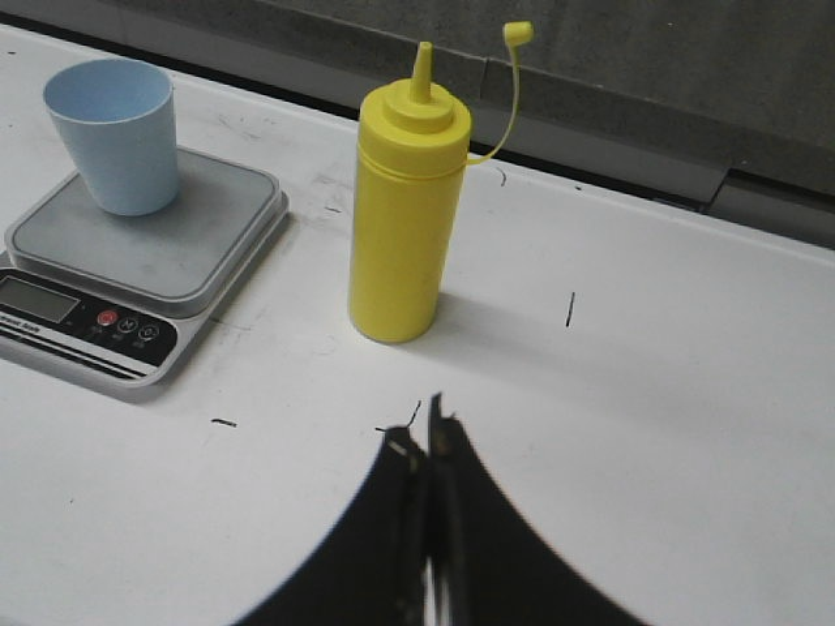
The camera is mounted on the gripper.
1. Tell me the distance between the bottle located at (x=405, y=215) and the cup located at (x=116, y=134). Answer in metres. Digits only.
0.182
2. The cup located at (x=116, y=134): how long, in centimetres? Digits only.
10.1
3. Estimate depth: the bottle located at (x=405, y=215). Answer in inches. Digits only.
14.2
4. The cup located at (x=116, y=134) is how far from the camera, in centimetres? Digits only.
38.8
